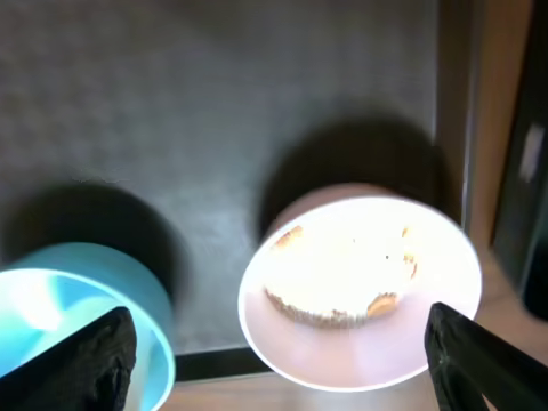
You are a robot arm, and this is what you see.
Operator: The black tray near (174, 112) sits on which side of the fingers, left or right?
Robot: Left
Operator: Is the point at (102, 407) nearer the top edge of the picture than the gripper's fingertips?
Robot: No
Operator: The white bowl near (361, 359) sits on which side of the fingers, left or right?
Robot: Right
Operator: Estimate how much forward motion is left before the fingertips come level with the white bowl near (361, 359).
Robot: Roughly 0.098 m
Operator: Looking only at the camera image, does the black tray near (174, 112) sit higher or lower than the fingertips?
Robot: Higher
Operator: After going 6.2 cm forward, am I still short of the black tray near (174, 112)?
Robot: Yes
